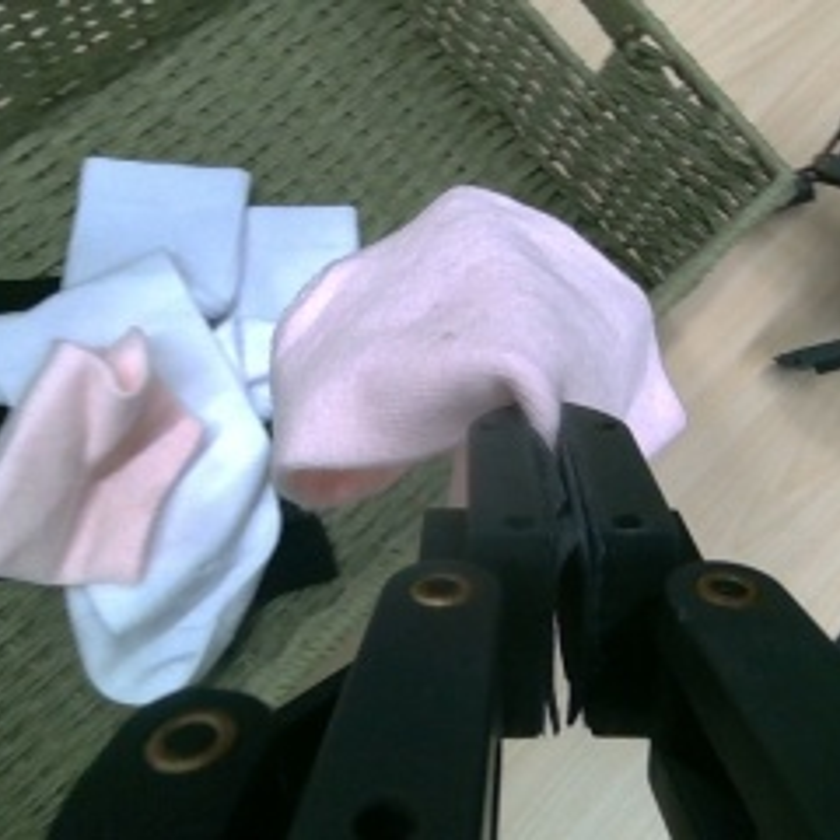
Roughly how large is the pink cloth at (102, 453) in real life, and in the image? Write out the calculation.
Physical span ≈ 8.0 cm
Endpoints: (18, 580), (152, 380)
Apparent span = √((152 − 18)² + (580 − 380)²) = 241 px
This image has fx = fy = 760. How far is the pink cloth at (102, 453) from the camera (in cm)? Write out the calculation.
Depth = focal length × physical span / apparent span = 760 × 8.0 / 241 = 25.2 cm
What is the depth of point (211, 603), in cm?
28.6
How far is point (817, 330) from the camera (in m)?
0.409
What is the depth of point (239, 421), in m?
0.299
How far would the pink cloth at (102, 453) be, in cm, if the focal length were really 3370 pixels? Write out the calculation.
Depth = focal length × physical span / apparent span = 3370 × 8.0 / 241 = 111.9 cm
